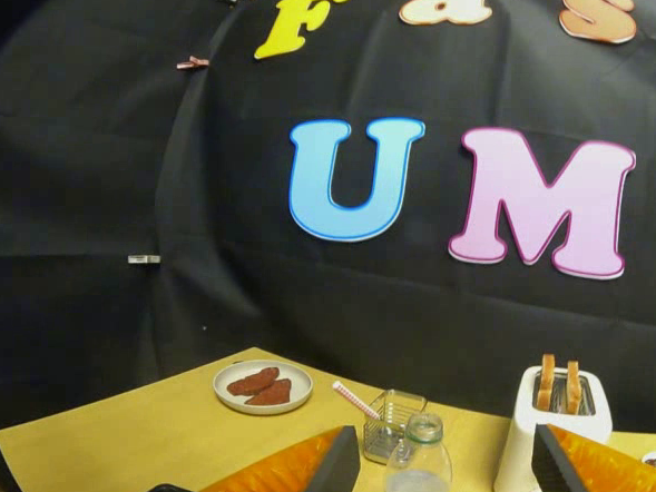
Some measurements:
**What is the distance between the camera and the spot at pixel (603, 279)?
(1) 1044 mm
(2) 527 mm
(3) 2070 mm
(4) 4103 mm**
2

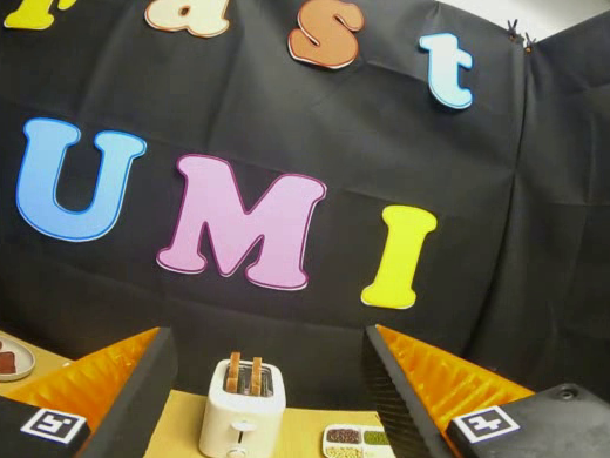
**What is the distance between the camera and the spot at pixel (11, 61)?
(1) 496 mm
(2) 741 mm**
2

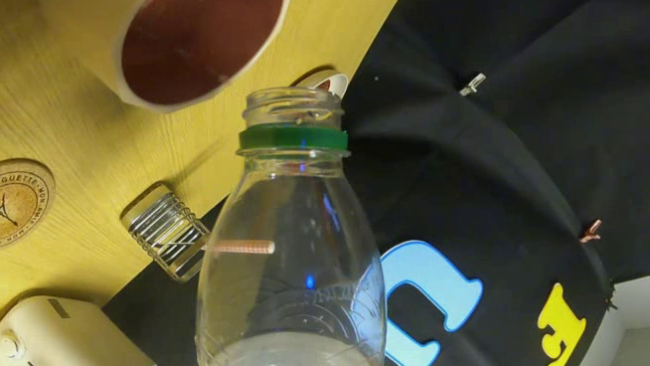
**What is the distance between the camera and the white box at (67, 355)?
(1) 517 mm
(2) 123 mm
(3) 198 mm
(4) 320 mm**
3

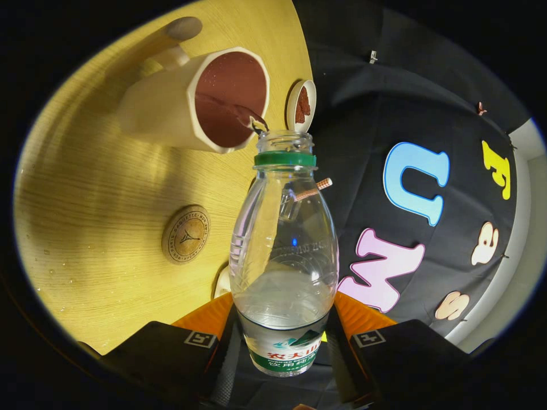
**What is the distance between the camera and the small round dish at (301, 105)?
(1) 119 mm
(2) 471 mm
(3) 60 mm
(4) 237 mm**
2

